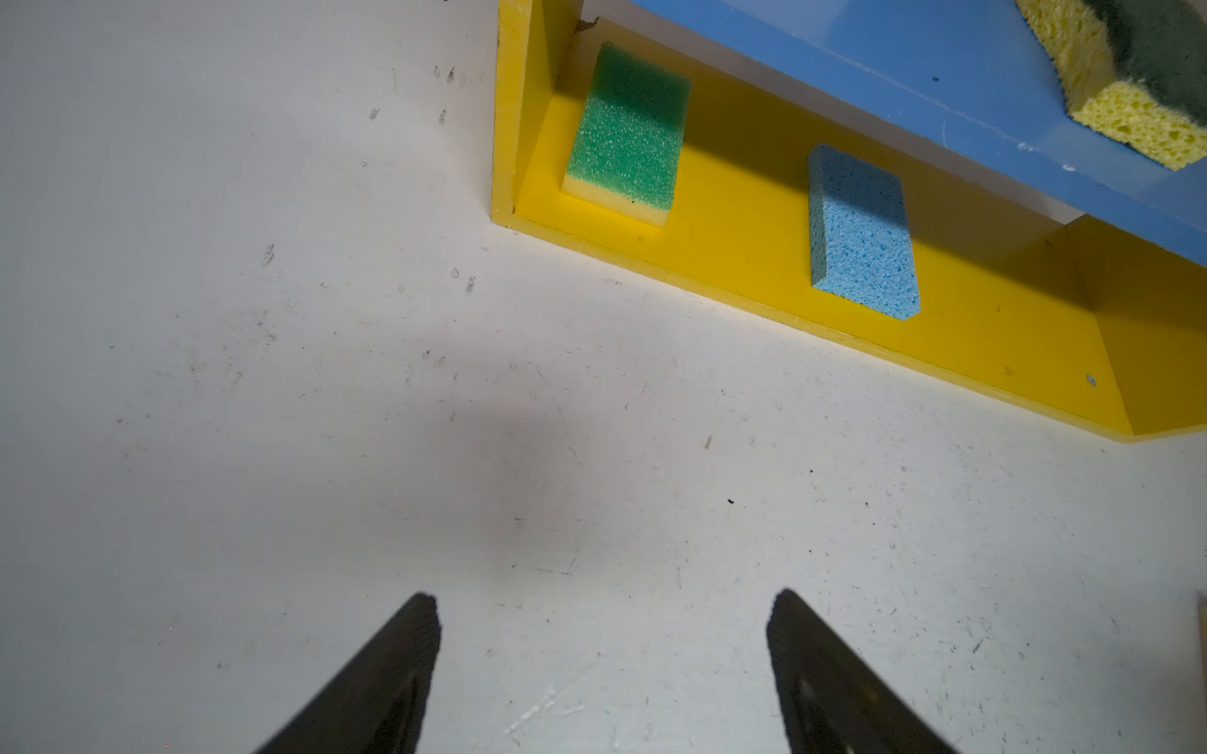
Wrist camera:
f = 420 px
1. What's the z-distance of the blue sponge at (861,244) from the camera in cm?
29.8
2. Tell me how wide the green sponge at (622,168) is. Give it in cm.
6.6
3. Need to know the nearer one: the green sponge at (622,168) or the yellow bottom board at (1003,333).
green sponge
